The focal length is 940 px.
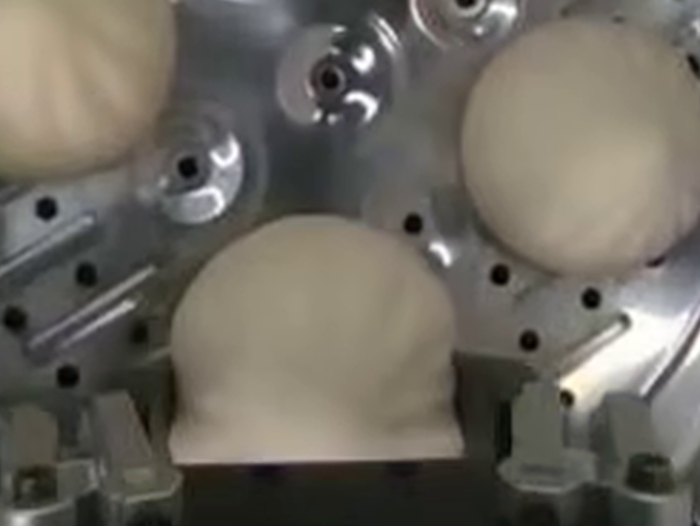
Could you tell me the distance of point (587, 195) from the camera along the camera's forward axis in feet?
0.809

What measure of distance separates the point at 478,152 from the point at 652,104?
47 millimetres

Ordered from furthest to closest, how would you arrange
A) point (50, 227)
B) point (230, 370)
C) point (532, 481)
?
point (50, 227) > point (230, 370) > point (532, 481)

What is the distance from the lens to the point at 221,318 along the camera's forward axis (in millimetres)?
234

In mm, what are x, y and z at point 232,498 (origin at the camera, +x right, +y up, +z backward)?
(-20, -39, -160)

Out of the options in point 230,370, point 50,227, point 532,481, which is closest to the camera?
point 532,481

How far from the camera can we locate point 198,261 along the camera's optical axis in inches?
11.12

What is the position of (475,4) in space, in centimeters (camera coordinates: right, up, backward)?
(3.8, 7.8, -28.1)

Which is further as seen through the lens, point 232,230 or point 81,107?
point 232,230

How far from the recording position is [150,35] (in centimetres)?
23.9

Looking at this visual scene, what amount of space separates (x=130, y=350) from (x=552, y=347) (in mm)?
130

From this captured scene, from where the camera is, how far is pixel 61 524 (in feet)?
0.478

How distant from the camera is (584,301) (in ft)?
0.991

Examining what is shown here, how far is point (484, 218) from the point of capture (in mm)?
289

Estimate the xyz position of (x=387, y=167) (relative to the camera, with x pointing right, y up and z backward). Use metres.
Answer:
(0.011, 0.029, -0.286)

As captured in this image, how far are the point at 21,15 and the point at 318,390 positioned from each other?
11.6cm

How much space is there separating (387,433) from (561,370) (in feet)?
0.289

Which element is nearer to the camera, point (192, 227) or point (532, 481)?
point (532, 481)

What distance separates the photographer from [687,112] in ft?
0.822

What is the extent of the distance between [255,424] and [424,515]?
3.14 inches

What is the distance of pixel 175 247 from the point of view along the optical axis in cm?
28.2

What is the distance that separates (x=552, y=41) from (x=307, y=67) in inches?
2.81

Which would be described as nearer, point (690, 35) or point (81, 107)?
point (81, 107)
